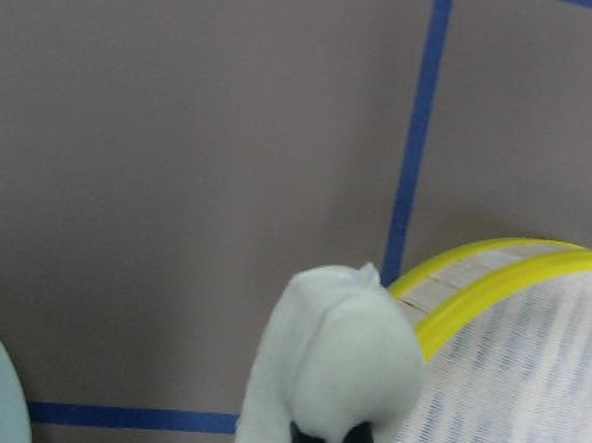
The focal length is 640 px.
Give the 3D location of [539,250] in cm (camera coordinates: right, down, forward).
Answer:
(11.6, 1.4, 30.9)

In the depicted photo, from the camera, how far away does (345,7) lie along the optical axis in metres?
0.30

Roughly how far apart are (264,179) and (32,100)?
0.11 m

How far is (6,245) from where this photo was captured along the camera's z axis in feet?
0.91

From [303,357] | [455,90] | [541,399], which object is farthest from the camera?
[455,90]

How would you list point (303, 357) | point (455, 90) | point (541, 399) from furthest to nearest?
1. point (455, 90)
2. point (541, 399)
3. point (303, 357)

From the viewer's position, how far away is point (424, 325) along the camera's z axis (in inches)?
10.34

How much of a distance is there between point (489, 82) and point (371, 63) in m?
0.06

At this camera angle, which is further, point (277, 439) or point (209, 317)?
point (209, 317)

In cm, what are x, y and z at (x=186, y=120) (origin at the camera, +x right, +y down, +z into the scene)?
(-5.0, -4.6, 29.3)

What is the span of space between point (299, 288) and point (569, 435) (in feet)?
0.66

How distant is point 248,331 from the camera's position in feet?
1.01

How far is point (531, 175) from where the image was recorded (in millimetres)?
337

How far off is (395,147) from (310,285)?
0.17m

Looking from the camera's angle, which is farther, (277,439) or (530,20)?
(530,20)

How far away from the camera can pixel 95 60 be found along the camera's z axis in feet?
0.92

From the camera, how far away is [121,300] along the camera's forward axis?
0.961 feet

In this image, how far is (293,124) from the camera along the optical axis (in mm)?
305

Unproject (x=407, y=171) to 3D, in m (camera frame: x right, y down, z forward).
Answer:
(0.055, -0.025, 0.321)

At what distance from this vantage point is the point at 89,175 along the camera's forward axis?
0.28 m

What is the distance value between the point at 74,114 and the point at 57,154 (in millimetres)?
19

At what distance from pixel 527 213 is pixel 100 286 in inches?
8.57
